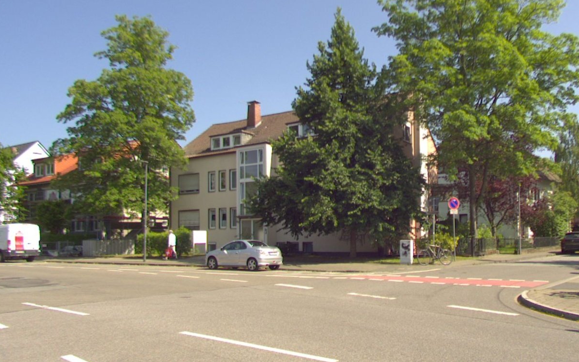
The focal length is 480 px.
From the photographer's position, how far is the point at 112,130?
3405cm

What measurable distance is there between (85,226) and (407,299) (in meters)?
42.4

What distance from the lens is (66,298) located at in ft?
40.1

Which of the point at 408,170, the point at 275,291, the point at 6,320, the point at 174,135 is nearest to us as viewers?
the point at 6,320

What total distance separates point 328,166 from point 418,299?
12993mm

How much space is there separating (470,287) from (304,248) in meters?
20.1

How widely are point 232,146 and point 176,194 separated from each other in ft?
17.9

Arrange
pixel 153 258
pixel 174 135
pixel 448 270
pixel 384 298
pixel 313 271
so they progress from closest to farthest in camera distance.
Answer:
1. pixel 384 298
2. pixel 448 270
3. pixel 313 271
4. pixel 153 258
5. pixel 174 135

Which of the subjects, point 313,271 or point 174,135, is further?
point 174,135

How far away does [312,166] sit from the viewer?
2374 cm

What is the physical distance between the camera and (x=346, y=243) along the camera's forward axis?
30.4 m

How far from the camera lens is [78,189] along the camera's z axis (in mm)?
39769

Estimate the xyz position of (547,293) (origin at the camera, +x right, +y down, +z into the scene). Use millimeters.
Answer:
(6105, 2558, 10626)

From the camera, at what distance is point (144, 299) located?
11.3m

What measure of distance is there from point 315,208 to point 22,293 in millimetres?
12860

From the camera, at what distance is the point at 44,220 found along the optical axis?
4217 centimetres

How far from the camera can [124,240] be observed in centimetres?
4615

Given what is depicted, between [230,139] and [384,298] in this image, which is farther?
[230,139]

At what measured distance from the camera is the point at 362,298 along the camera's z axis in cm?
1116

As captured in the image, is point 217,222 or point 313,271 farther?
point 217,222

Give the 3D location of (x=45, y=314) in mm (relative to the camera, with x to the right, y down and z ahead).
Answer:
(-4660, 2514, 9719)

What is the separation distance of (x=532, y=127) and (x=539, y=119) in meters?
0.47

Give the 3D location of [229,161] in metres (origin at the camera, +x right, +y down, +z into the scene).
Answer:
(-4.41, -1.38, 37.18)
